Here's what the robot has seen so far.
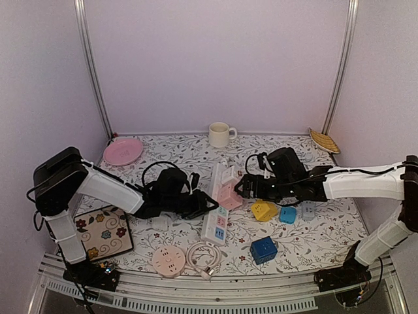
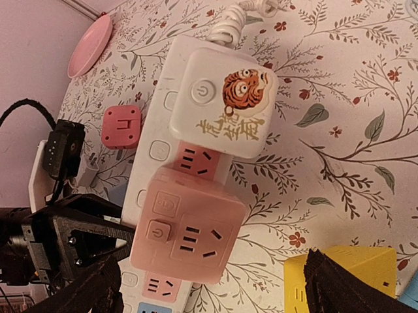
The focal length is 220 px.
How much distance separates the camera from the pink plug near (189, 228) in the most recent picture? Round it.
~12cm
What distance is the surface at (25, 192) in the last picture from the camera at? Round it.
~53cm
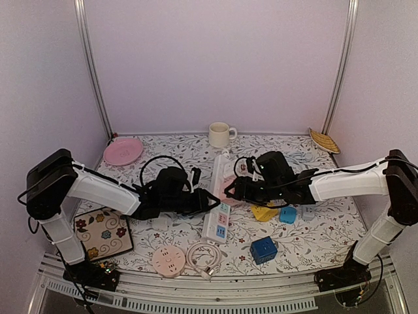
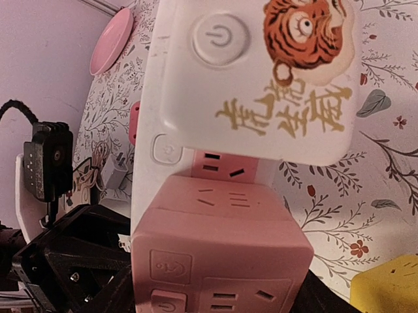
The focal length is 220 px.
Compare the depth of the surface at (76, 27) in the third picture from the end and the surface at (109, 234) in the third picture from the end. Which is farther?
the surface at (76, 27) in the third picture from the end
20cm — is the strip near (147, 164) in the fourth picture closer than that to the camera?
yes
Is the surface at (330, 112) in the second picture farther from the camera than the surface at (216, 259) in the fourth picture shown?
yes
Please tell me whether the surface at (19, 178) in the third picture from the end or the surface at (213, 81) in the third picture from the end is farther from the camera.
the surface at (19, 178) in the third picture from the end
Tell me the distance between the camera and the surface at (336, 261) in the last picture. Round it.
~14cm
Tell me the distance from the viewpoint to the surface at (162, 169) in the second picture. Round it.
~16cm
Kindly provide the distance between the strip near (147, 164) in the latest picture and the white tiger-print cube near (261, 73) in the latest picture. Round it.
~8cm
